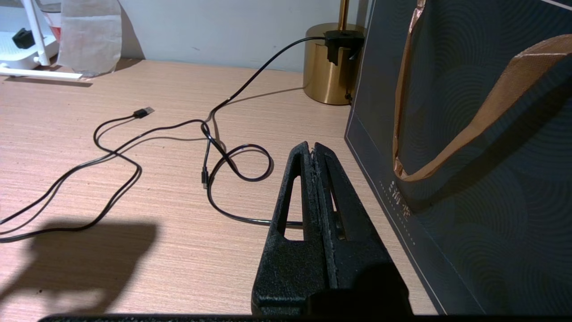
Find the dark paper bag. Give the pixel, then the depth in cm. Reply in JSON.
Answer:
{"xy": [469, 134], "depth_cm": 16.5}

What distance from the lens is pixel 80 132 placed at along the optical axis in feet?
1.48

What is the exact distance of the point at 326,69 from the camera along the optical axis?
0.48 meters

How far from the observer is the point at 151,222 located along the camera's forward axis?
338mm

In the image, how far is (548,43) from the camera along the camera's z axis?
0.399 ft

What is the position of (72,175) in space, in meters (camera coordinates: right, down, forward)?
(-0.288, 0.017, 0.388)

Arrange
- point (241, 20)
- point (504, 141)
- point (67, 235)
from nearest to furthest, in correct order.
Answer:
point (504, 141) → point (67, 235) → point (241, 20)

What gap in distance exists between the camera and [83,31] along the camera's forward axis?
51.7cm

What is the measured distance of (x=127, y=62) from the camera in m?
0.62

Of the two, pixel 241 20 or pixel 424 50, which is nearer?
pixel 424 50

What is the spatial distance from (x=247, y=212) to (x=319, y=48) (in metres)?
0.30

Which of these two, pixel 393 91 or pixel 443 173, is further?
pixel 393 91

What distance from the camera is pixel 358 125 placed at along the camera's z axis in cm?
38.5

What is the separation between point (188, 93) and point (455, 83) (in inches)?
17.91

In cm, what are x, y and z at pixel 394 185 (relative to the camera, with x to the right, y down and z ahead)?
(12.1, 2.4, 31.8)

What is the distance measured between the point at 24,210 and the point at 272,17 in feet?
1.60

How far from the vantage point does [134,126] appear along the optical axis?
466 millimetres

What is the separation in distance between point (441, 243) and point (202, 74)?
1.724 ft
